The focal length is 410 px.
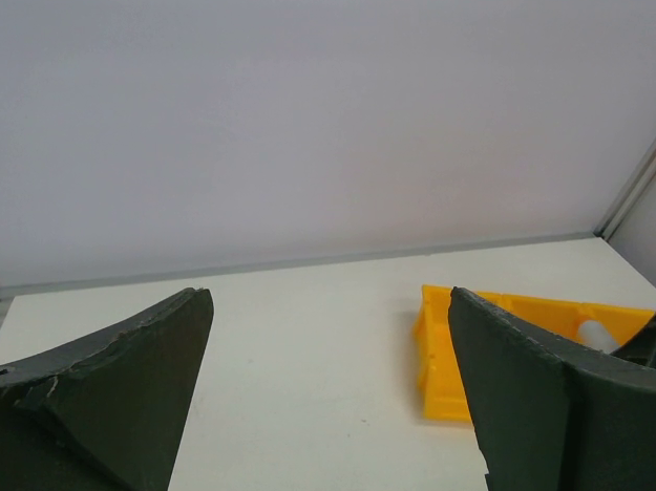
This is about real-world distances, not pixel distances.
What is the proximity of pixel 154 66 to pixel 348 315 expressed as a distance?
0.438 m

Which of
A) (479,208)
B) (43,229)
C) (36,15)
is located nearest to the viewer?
(36,15)

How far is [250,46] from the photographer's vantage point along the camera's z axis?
1.657 feet

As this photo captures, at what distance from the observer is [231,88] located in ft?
1.746

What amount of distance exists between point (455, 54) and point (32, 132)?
56.5 cm

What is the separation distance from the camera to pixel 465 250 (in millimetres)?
802

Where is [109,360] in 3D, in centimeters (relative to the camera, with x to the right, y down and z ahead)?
(-4.5, 2.4, 8.4)

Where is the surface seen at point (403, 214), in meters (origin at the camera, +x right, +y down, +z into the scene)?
(0.136, -0.056, 0.741)

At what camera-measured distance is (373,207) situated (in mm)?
714

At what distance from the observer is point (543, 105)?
65.5cm

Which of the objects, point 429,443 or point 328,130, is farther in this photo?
point 328,130

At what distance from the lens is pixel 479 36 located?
0.560 metres

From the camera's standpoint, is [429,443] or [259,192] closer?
[429,443]

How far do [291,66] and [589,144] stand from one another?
55.4 cm

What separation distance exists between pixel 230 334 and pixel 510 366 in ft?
1.824

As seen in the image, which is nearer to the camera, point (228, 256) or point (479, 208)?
point (228, 256)

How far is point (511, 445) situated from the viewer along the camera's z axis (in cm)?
9.7

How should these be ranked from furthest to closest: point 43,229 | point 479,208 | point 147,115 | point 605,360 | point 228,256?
point 479,208 → point 228,256 → point 43,229 → point 147,115 → point 605,360

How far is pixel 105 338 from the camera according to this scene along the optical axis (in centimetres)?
9.5

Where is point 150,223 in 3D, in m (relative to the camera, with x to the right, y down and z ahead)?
(-0.276, -0.033, 0.637)

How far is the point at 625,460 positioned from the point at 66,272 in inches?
29.94

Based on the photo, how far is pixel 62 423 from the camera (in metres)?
0.069

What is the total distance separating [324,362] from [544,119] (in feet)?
1.731
